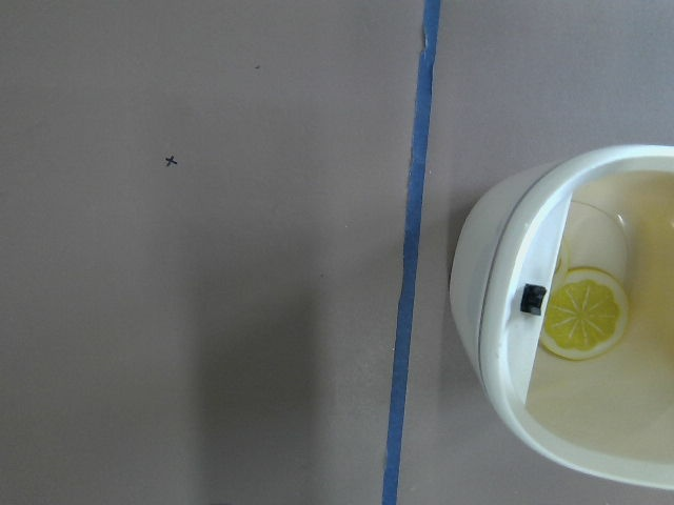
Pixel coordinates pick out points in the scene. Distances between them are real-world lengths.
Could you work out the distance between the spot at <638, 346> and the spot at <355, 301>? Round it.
18 centimeters
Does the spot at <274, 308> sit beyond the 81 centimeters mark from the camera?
no
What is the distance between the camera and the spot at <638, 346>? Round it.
30 centimeters
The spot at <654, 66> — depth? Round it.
30 centimeters
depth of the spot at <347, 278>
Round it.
33 centimeters
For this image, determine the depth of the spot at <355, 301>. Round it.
33 centimeters
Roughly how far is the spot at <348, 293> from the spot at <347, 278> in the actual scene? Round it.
1 centimeter
